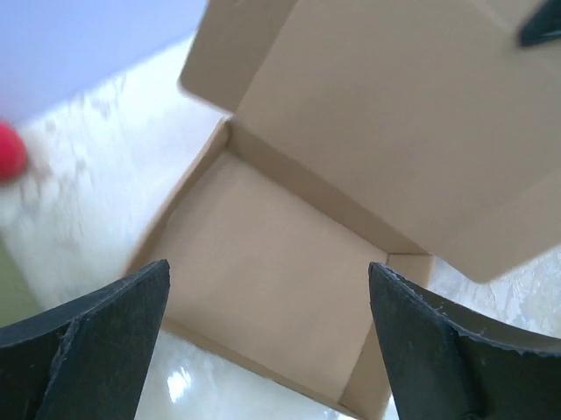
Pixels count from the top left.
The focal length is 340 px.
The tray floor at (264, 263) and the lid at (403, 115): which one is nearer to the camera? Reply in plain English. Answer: In this photo, of the tray floor at (264, 263) and the lid at (403, 115), the one closer to the camera is the lid.
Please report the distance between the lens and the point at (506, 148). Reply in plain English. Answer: From the look of it, the point at (506, 148) is 262 millimeters from the camera.
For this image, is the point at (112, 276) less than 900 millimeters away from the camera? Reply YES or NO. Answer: YES
